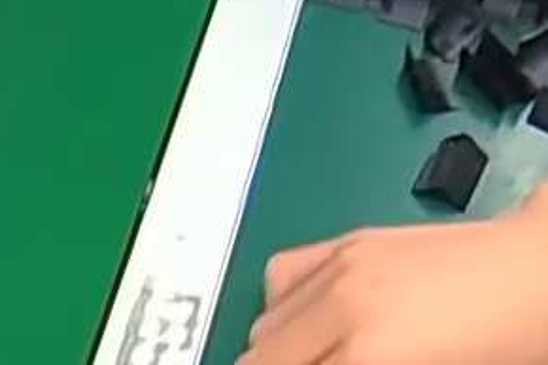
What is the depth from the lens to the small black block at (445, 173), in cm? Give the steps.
Edge pixels: (468, 134), (434, 205)
Physical size across the view ≈ 3.5 cm
Size in the image = √((468 - 434)² + (205 - 134)²) = 79 px
Focal length ≈ 1180 px
Depth = focal length · physical size / size in the image = 1180 · 3.5 / 79 = 52.3 cm
